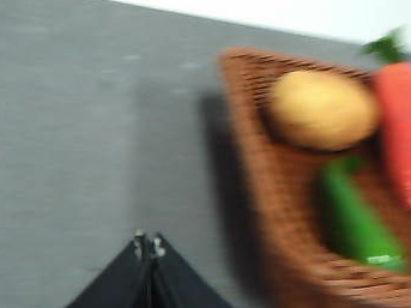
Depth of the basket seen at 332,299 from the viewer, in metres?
The depth is 0.270 m.
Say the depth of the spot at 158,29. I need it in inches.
I'd say 26.7 in.
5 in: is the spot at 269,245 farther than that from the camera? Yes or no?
Yes
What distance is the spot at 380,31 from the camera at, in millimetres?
Around 825 mm.
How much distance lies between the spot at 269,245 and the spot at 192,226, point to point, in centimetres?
Just about 6.6 cm.
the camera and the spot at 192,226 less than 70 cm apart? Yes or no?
Yes
